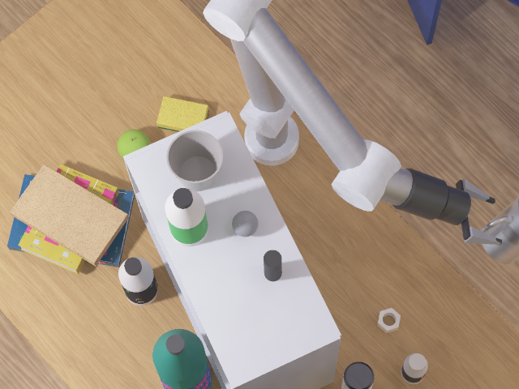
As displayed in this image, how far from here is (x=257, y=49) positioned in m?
2.20

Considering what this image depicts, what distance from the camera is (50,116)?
8.906 feet

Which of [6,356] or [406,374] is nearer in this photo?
[406,374]

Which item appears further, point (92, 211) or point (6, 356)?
point (6, 356)

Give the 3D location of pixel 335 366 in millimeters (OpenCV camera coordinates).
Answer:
(132, 299, 2405)

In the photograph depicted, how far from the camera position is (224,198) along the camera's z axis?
2288mm

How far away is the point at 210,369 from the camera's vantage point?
8.344 feet

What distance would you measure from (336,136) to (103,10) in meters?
0.77

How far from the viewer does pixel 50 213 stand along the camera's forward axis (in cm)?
257.1

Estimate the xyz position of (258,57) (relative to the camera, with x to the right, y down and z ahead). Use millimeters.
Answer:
(-2, -219, 2206)

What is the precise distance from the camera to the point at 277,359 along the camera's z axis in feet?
7.21

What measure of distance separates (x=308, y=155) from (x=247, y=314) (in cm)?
54.0

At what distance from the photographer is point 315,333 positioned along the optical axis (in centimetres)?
221.0

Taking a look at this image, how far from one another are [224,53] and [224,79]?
58mm

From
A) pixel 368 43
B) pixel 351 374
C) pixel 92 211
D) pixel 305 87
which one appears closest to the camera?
pixel 305 87

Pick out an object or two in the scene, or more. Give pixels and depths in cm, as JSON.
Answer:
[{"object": "cup", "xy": [195, 159], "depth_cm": 230.8}, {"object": "sponge", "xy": [181, 113], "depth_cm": 268.3}]

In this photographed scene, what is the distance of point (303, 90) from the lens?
2202 millimetres

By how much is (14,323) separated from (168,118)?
1.602 feet
